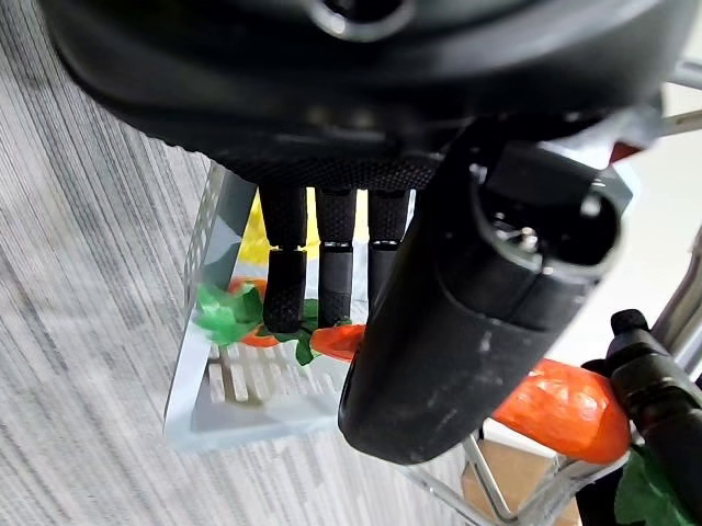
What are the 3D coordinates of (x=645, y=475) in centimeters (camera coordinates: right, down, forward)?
(10.8, 7.7, 12.9)

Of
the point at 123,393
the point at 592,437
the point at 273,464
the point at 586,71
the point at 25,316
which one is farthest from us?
the point at 273,464

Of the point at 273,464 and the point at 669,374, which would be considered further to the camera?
the point at 273,464

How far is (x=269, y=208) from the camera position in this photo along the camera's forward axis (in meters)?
0.13

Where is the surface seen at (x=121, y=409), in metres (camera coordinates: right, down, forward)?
(-0.440, 0.236, 0.595)

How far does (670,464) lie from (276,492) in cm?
98.9

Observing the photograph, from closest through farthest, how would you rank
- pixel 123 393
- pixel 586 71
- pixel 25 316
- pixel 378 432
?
pixel 586 71, pixel 378 432, pixel 25 316, pixel 123 393

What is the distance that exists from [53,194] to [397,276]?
2.213ft

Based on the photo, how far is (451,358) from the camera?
0.06 m

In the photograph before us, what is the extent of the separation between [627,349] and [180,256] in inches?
28.14

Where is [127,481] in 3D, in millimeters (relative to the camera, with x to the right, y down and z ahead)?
(-437, 373, 606)

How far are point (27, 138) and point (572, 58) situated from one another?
2.324 feet

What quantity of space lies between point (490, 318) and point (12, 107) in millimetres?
714

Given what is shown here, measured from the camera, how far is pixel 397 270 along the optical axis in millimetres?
65

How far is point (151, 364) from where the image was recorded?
0.63 meters

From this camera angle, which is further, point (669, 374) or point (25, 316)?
point (25, 316)

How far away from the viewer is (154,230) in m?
0.63

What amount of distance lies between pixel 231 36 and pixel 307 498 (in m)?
1.18

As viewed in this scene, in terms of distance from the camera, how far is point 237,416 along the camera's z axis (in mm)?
219

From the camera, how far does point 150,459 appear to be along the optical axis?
0.64m

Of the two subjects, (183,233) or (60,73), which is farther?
(183,233)

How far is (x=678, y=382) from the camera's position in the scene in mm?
130

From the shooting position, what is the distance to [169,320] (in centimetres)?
65.5
